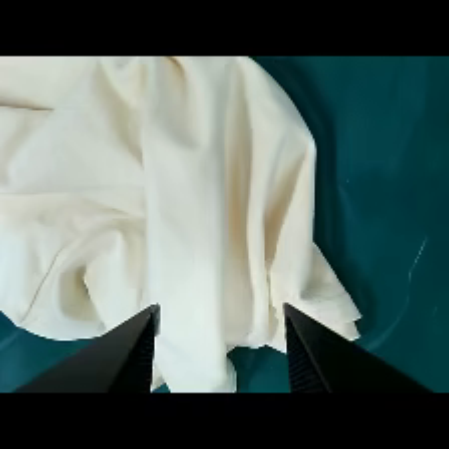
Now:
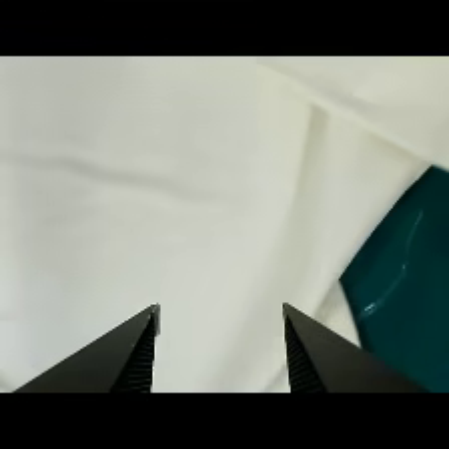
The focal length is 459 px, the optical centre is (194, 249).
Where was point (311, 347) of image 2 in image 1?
on the gripper
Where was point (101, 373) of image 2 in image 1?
on the gripper
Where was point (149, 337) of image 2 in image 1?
on the gripper
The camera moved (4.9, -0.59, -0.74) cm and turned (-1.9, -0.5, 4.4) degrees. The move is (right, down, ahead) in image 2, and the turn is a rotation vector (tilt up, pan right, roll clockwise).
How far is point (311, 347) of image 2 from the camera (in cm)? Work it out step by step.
Same point in image 1: it moves with the camera, so can't triangulate
Depth ≈ 12.9 cm
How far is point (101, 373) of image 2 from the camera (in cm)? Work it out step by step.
Same point in image 1: it moves with the camera, so can't triangulate
Depth ≈ 11.3 cm
